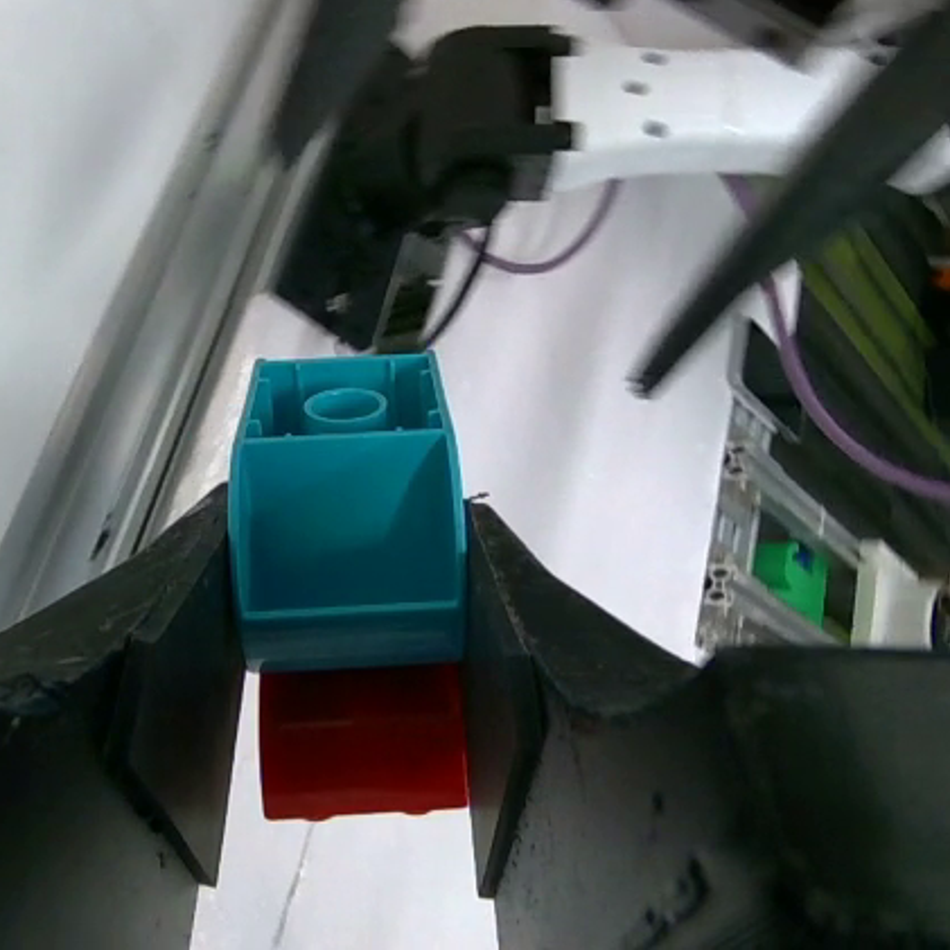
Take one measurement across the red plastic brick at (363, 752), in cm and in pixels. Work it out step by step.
Real size ≈ 2.1 cm
Opposite edges: (358, 672), (367, 813)
Size in pixels = √((367 − 358)² + (813 − 672)²) = 141 px
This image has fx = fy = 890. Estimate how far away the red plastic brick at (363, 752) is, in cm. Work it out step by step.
Distance from the camera = focal length × real size ÷ size in pixels = 890 × 2.1 ÷ 141 = 13.3 cm
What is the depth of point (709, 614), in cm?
76.7
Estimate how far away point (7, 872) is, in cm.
6.0
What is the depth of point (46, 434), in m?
0.402
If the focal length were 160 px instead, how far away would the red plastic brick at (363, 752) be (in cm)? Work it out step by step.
Distance from the camera = focal length × real size ÷ size in pixels = 160 × 2.1 ÷ 141 = 2.4 cm
